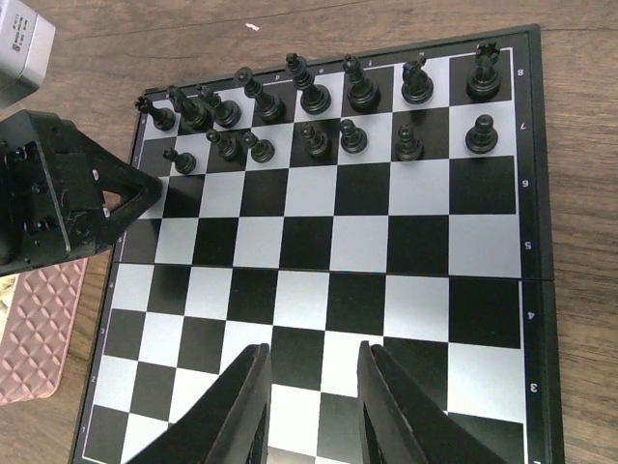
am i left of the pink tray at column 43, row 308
No.
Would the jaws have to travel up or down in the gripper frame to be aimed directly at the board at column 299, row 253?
Down.
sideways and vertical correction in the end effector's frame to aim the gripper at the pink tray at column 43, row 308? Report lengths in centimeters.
Left by 19.5 cm and down by 9.4 cm.
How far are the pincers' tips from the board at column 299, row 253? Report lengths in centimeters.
12.8 cm.
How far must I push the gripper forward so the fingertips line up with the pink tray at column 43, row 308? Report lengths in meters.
0.147 m.
